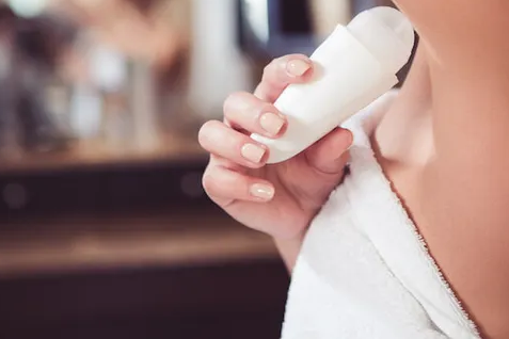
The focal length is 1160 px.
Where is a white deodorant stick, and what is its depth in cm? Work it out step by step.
Pixel: (343, 79)
Edge pixels: (268, 162), (402, 15)
Span in the image = sqrt((402 - 268)^2 + (162 - 15)^2) = 199 px
Actual span ≈ 9.5 cm
Depth = focal length * actual span / span in the image = 1160 * 9.5 / 199 = 55.4 cm
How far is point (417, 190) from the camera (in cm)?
55.7
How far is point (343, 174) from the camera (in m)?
0.617
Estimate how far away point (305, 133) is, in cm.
56.9
